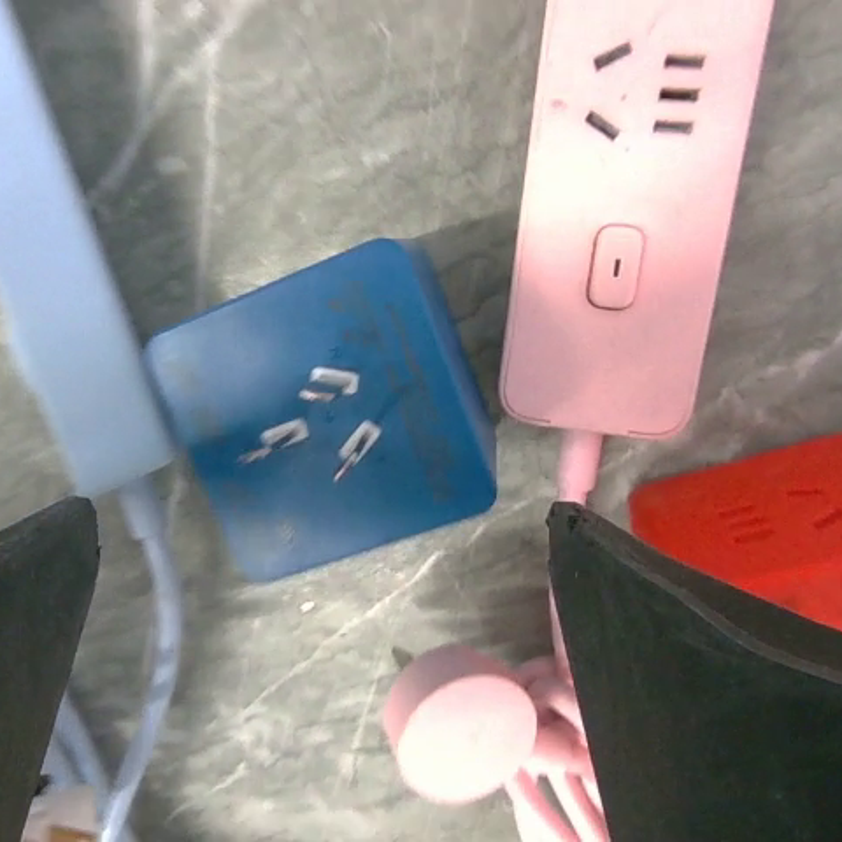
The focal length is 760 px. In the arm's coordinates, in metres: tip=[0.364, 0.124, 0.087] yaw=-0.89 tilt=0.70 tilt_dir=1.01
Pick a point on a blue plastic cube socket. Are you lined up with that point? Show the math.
Blue plastic cube socket: pixel (255, 367)
Going straight down, the gripper lands at: (336, 495)
Offset right in the picture ≈ -0.017 m
Offset up in the picture ≈ 0.027 m
Picture right, in the arm's axes = (cos(yaw), sin(yaw)) = (cos(-0.89), sin(-0.89)) = (0.629, -0.777)
Picture up, in the arm's axes = (-sin(yaw), cos(yaw)) = (0.777, 0.629)
Move = offset right * picture right + offset up * picture up = -0.017 * (0.629, -0.777) + 0.027 * (0.777, 0.629) = (0.010, 0.030) m
Goal = tip + move = (0.364, 0.124) + (0.010, 0.030) = (0.374, 0.154) m
Length of the move = sqrt(0.010^2 + 0.030^2) = 0.032 m
Lined up (within 0.02 m)? 0.032 >= 0.02, so no
